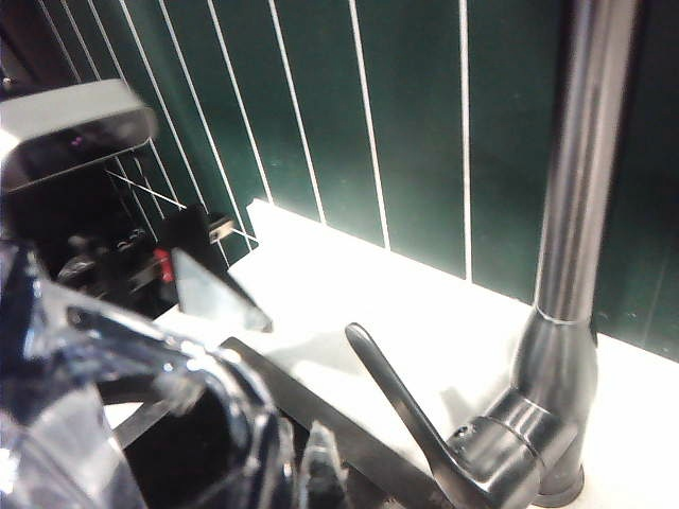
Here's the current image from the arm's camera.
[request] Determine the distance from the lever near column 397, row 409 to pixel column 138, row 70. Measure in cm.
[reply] roughly 49.3 centimetres
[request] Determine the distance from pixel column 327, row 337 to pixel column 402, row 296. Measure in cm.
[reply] roughly 7.6 centimetres
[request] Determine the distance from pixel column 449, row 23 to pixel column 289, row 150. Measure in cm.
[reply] roughly 19.7 centimetres
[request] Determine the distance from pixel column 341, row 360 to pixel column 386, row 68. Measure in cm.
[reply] roughly 22.7 centimetres
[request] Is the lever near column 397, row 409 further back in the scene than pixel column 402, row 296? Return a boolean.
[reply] false
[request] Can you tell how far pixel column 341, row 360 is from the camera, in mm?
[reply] roughly 399 millimetres
